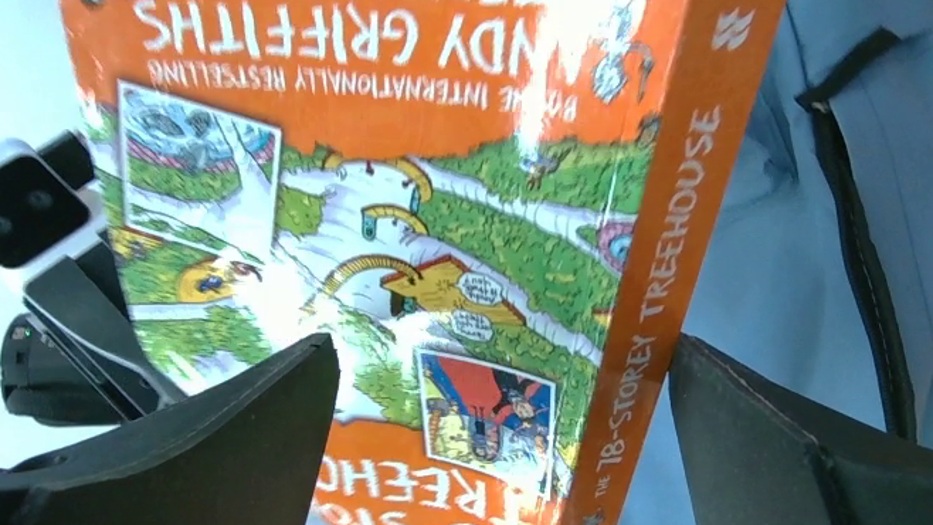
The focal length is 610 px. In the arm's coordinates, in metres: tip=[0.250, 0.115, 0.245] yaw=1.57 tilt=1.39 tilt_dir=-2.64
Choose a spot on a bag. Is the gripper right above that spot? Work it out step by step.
Bag: pixel (844, 300)
Spot straight below the gripper: (477, 341)
Gap right in the picture ≈ -0.057 m (measured in the arm's xy plane; from this camera angle, the point appears right of the landing spot)
Gap up in the picture ≈ 0.023 m
Picture right, in the arm's axes = (cos(yaw), sin(yaw)) = (cos(1.57), sin(1.57)) = (0.001, 1.000)
Picture up, in the arm's axes = (-sin(yaw), cos(yaw)) = (-1.000, 0.001)
Move = gap right · picture right + gap up · picture up = -0.057 · (0.001, 1.000) + 0.023 · (-1.000, 0.001) = (-0.023, -0.057) m
New position = tip + move = (0.250, 0.115) + (-0.023, -0.057) = (0.227, 0.058) m
Distance to move = √((-0.023)² + (-0.057)²) = 0.061 m
Lined up (within 0.02 m)? 0.061 ≥ 0.02, so no
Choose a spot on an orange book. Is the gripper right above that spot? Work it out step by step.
Orange book: pixel (417, 118)
Spot straight below the gripper: (477, 341)
Gap right in the picture ≈ 0.033 m (measured in the arm's xy plane; from this camera angle, the point appears left of the landing spot)
Gap up in the picture ≈ 0.041 m
Picture right, in the arm's axes = (cos(yaw), sin(yaw)) = (cos(1.57), sin(1.57)) = (0.001, 1.000)
Picture up, in the arm's axes = (-sin(yaw), cos(yaw)) = (-1.000, 0.001)
Move = gap right · picture right + gap up · picture up = 0.033 · (0.001, 1.000) + 0.041 · (-1.000, 0.001) = (-0.041, 0.033) m
New position = tip + move = (0.250, 0.115) + (-0.041, 0.033) = (0.209, 0.148) m
Distance to move = √((-0.041)² + 0.033²) = 0.053 m
Lined up (within 0.02 m)? 0.053 ≥ 0.02, so no
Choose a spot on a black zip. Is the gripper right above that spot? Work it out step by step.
Black zip: pixel (859, 257)
Spot straight below the gripper: (477, 341)
Gap right in the picture ≈ -0.042 m (measured in the arm's xy plane; from this camera angle, the point appears right of the landing spot)
Gap up in the picture ≈ 0.039 m
Picture right, in the arm's axes = (cos(yaw), sin(yaw)) = (cos(1.57), sin(1.57)) = (0.001, 1.000)
Picture up, in the arm's axes = (-sin(yaw), cos(yaw)) = (-1.000, 0.001)
Move = gap right · picture right + gap up · picture up = -0.042 · (0.001, 1.000) + 0.039 · (-1.000, 0.001) = (-0.039, -0.042) m
New position = tip + move = (0.250, 0.115) + (-0.039, -0.042) = (0.211, 0.073) m
Distance to move = √((-0.039)² + (-0.042)²) = 0.057 m
Lined up (within 0.02 m)? 0.057 ≥ 0.02, so no
